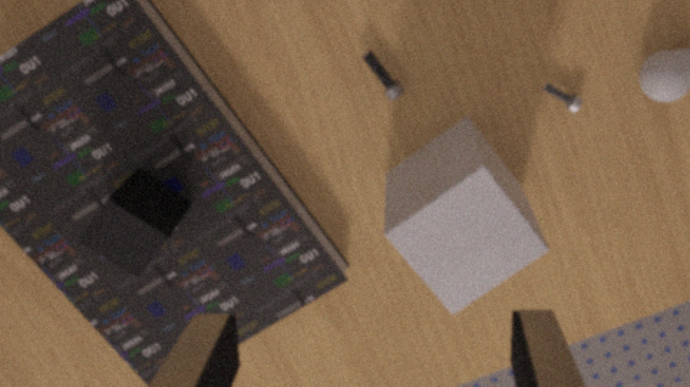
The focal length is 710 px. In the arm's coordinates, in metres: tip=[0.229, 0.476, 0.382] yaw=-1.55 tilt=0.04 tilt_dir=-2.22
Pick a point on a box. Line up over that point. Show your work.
Box: at (461, 217)
Going straight down, the gripper lands at: (388, 62)
Offset right in the image ≈ 0.038 m
Offset up in the image ≈ -0.064 m
Image right, in the arm's axes = (cos(yaw), sin(yaw)) = (cos(-1.55), sin(-1.55)) = (0.021, -1.000)
Image up, in the arm's axes = (-sin(yaw), cos(yaw)) = (1.000, 0.021)
Move = offset right × image right + offset up × image up = 0.038 × (0.021, -1.000) + (-0.064) × (1.000, 0.021) = (-0.063, -0.039) m
Target = tip + move = (0.229, 0.476) + (-0.063, -0.039) = (0.166, 0.437) m
Distance to move = √((-0.063)² + (-0.039)²) = 0.074 m
Lined up before the move (within 0.02 m)? 0.074 ≥ 0.02, so no
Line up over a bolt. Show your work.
Bolt: at (383, 76)
Going straight down, the gripper lands at: (388, 62)
Offset right in the image ≈ -0.003 m
Offset up in the image ≈ -0.007 m
Image right, in the arm's axes = (cos(yaw), sin(yaw)) = (cos(-1.55), sin(-1.55)) = (0.021, -1.000)
Image up, in the arm's axes = (-sin(yaw), cos(yaw)) = (1.000, 0.021)
Move = offset right × image right + offset up × image up = -0.003 × (0.021, -1.000) + (-0.007) × (1.000, 0.021) = (-0.007, 0.003) m
Target = tip + move = (0.229, 0.476) + (-0.007, 0.003) = (0.222, 0.479) m
Distance to move = √((-0.007)² + 0.003²) = 0.008 m
Lined up before the move (within 0.02 m)? 0.008 < 0.02, so yes
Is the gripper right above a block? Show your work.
Block: at (135, 222)
Going straight down, the gripper lands at: (388, 62)
Offset right in the image ≈ -0.138 m
Offset up in the image ≈ -0.073 m
Image right, in the arm's axes = (cos(yaw), sin(yaw)) = (cos(-1.55), sin(-1.55)) = (0.021, -1.000)
Image up, in the arm's axes = (-sin(yaw), cos(yaw)) = (1.000, 0.021)
Move = offset right × image right + offset up × image up = -0.138 × (0.021, -1.000) + (-0.073) × (1.000, 0.021) = (-0.076, 0.136) m
Target = tip + move = (0.229, 0.476) + (-0.076, 0.136) = (0.153, 0.612) m
Distance to move = √((-0.076)² + 0.136²) = 0.156 m
Lined up (within 0.02 m)? 0.156 ≥ 0.02, so no
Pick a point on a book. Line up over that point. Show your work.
Book: at (167, 126)
Going straight down, the gripper lands at: (388, 62)
Offset right in the image ≈ -0.132 m
Offset up in the image ≈ -0.033 m
Image right, in the arm's axes = (cos(yaw), sin(yaw)) = (cos(-1.55), sin(-1.55)) = (0.021, -1.000)
Image up, in the arm's axes = (-sin(yaw), cos(yaw)) = (1.000, 0.021)
Move = offset right × image right + offset up × image up = -0.132 × (0.021, -1.000) + (-0.033) × (1.000, 0.021) = (-0.036, 0.131) m
Target = tip + move = (0.229, 0.476) + (-0.036, 0.131) = (0.193, 0.607) m
Distance to move = √((-0.036)² + 0.131²) = 0.136 m
Lined up before the move (within 0.02 m)? 0.136 ≥ 0.02, so no
